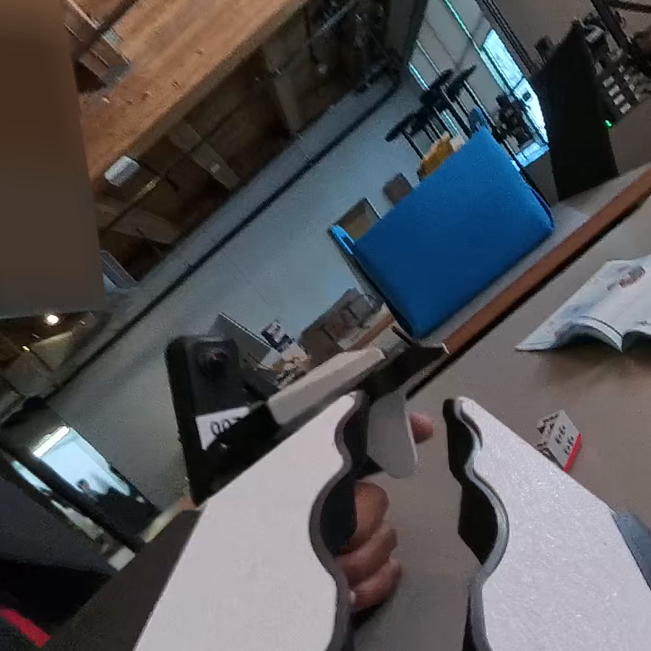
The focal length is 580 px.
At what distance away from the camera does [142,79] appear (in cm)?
494.8

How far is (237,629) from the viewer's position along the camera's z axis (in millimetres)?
70

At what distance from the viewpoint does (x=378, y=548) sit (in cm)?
30.2

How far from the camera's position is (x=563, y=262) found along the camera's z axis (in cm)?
120.5

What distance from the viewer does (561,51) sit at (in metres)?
1.522

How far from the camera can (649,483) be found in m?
0.228

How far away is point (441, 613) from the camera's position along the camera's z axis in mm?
258

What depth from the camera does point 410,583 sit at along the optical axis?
0.306 meters

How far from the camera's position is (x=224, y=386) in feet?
1.267
